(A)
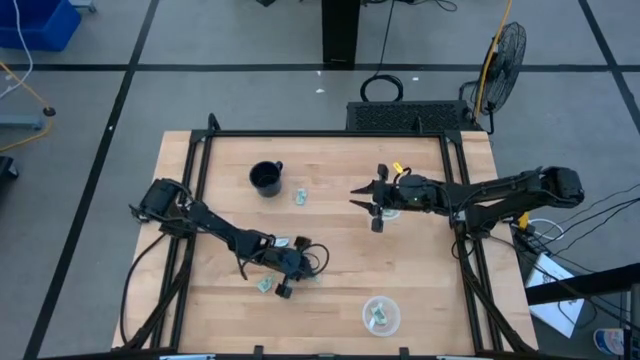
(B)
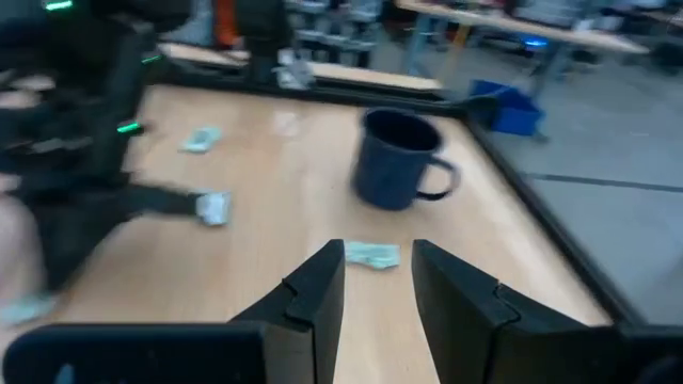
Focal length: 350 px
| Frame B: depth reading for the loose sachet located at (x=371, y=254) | 0.348 m. |
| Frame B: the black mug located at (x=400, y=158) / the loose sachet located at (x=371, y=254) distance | 0.104 m. |
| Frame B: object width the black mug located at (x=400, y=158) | 0.113 m. |
